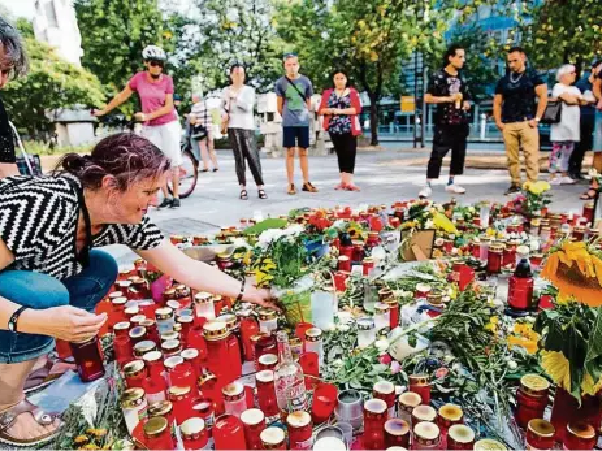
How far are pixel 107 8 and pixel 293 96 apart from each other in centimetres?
1952

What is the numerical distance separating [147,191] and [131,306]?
0.92 m

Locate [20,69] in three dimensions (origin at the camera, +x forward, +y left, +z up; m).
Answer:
(1.87, 1.11, 0.62)

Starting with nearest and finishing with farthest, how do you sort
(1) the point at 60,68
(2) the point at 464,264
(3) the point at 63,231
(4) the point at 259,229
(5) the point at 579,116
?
1. (3) the point at 63,231
2. (2) the point at 464,264
3. (4) the point at 259,229
4. (5) the point at 579,116
5. (1) the point at 60,68

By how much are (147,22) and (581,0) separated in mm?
21267

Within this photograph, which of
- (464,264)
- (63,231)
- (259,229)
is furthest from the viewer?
(259,229)

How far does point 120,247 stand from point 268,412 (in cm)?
294

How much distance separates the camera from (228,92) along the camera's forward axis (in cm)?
593

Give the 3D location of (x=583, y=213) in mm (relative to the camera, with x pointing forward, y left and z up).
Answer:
(3906, -2625, 108)

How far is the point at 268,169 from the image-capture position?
1052cm

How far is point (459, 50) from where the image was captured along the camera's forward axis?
17.0 ft

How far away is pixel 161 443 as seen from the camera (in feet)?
4.19

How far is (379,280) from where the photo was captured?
235 cm

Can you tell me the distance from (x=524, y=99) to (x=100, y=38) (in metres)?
21.3

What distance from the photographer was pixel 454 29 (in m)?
22.9

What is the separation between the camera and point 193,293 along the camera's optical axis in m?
2.46

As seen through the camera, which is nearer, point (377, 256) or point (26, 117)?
point (377, 256)

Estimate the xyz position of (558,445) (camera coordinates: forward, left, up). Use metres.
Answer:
(1.20, -0.73, -0.63)

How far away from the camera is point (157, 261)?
197cm

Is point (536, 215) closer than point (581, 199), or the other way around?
point (536, 215)

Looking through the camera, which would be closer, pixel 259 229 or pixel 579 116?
pixel 259 229

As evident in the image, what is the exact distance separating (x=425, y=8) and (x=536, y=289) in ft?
13.9

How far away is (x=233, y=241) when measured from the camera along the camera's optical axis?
10.4ft
